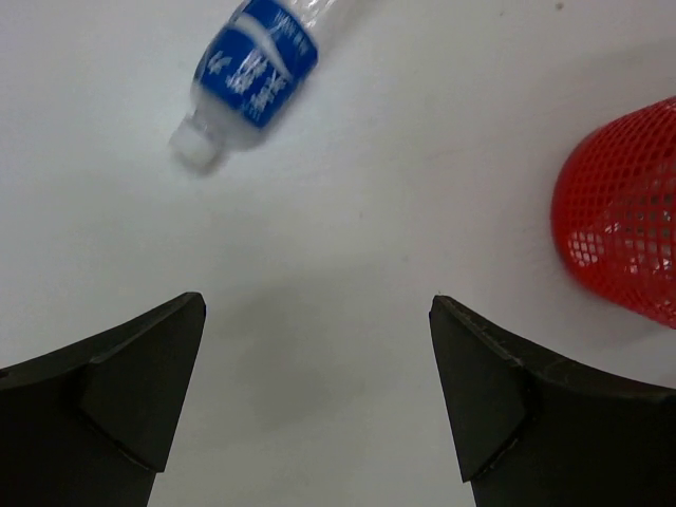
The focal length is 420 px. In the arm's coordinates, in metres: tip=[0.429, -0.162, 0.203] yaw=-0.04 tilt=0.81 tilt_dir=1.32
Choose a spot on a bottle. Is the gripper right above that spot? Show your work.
Bottle: at (255, 69)
Spot straight below the gripper: (275, 256)
Offset right in the picture ≈ -0.015 m
Offset up in the picture ≈ 0.125 m
Picture right, in the arm's axes = (cos(yaw), sin(yaw)) = (cos(-0.04), sin(-0.04)) = (0.999, -0.040)
Picture up, in the arm's axes = (-sin(yaw), cos(yaw)) = (0.040, 0.999)
Move = offset right * picture right + offset up * picture up = -0.015 * (0.999, -0.040) + 0.125 * (0.040, 0.999) = (-0.010, 0.125) m
Target = tip + move = (0.429, -0.162) + (-0.010, 0.125) = (0.419, -0.037) m
Length of the move = sqrt((-0.010)^2 + 0.125^2) = 0.125 m
Lined up (within 0.02 m)? 0.125 >= 0.02, so no
